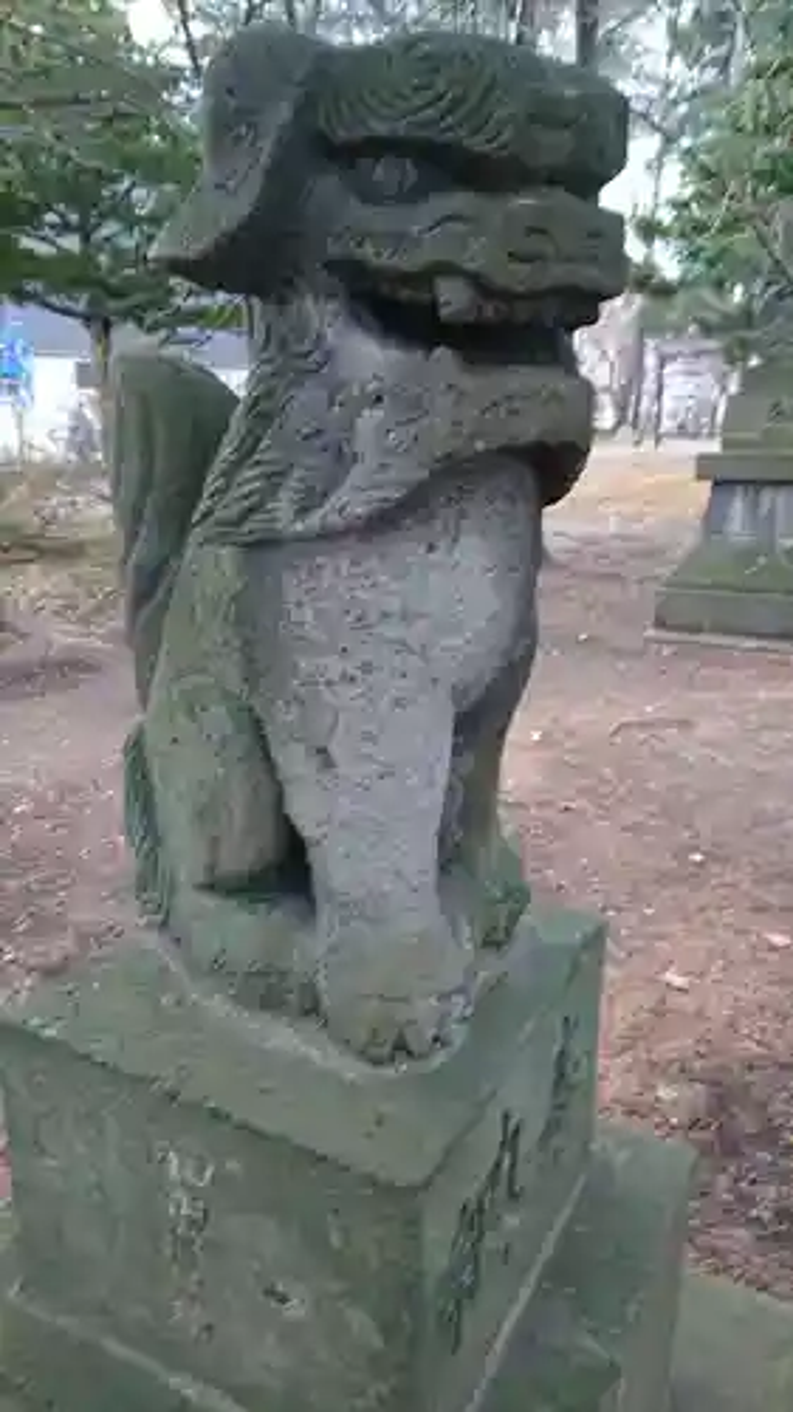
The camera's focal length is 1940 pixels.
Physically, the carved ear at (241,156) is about 0.18 m in length.
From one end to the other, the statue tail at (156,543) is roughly 0.43 m.
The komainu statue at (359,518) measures 0.31 m across.
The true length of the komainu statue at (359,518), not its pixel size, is 0.72 m.
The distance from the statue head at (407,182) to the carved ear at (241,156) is 0.12 m.
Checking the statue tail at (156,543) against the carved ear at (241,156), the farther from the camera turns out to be the statue tail.
